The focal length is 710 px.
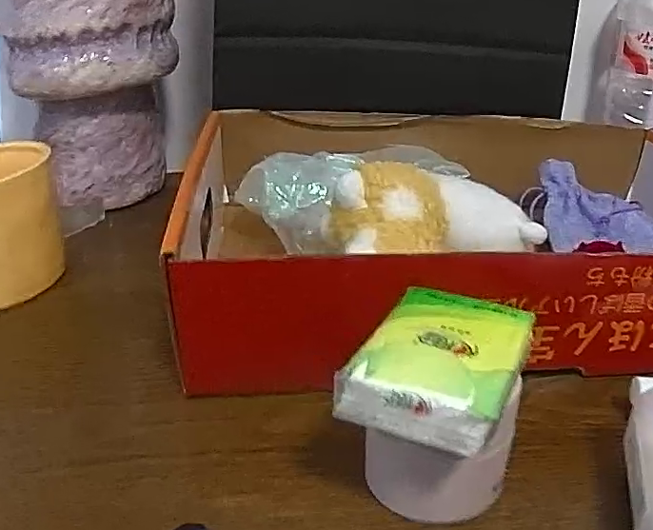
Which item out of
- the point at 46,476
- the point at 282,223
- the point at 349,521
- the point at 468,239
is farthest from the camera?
the point at 282,223

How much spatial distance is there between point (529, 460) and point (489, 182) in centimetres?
28.1

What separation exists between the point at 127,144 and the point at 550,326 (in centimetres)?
34.8

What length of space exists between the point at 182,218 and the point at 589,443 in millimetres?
208

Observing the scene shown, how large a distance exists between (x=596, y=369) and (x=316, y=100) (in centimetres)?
27.3

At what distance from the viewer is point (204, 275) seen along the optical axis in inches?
11.32

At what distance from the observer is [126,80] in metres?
0.481

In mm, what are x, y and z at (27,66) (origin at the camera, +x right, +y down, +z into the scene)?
(-217, -145, 465)

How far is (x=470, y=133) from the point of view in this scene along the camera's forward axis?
50.2cm

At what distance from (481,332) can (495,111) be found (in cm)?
30.7

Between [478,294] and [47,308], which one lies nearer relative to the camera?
[478,294]

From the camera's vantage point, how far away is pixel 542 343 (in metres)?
0.318

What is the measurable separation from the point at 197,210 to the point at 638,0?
1.426ft

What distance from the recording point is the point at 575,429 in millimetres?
297

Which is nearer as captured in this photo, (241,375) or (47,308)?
(241,375)

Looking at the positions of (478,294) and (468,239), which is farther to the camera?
(468,239)

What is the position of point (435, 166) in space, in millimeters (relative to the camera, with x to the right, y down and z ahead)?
(69, -65, 456)

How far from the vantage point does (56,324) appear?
0.381 meters

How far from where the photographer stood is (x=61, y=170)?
1.683 ft

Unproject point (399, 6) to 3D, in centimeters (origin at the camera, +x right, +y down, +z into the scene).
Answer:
(4.5, -17.9, 46.8)

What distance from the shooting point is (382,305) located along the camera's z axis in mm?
301

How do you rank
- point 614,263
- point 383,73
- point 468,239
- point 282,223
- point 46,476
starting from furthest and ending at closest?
point 383,73
point 282,223
point 468,239
point 614,263
point 46,476

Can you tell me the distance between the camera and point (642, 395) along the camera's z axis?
26.1cm
